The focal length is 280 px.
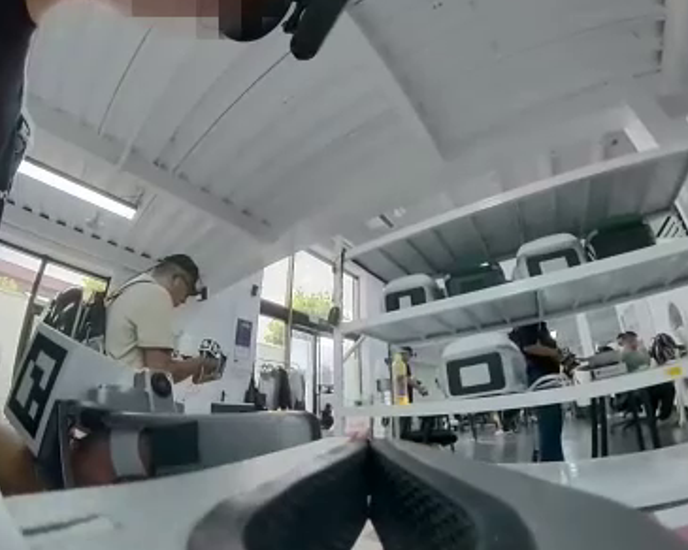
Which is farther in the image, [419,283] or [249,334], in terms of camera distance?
[249,334]

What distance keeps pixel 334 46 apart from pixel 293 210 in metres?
1.884

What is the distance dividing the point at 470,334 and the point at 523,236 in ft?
2.422

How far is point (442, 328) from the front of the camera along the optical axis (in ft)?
5.652

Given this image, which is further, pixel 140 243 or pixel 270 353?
pixel 270 353

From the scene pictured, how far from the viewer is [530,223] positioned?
4.767 ft

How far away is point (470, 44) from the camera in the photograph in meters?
1.553

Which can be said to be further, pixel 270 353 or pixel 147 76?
pixel 270 353

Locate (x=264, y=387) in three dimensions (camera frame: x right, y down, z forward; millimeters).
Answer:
(-1542, 2122, 5147)

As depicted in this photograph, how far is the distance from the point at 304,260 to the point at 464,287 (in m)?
5.992

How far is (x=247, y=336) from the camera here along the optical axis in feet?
17.278

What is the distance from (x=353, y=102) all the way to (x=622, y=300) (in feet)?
7.536

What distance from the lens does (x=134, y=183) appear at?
8.830ft

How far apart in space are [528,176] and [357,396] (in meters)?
6.487

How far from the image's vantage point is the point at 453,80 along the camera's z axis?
1.815 m

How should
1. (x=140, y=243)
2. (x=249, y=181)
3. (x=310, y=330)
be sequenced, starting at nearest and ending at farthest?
(x=249, y=181), (x=140, y=243), (x=310, y=330)

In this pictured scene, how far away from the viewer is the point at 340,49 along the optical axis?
1.670m

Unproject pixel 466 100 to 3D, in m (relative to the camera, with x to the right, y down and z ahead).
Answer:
(0.933, -1.395, 1.952)

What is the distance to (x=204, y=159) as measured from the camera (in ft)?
8.244

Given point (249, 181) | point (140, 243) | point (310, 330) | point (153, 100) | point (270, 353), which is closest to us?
point (153, 100)

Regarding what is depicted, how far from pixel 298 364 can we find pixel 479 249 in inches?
212.38

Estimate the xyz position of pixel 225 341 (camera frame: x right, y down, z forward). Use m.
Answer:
(-2.147, 1.174, 4.884)

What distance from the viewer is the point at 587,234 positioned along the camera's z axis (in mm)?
1514
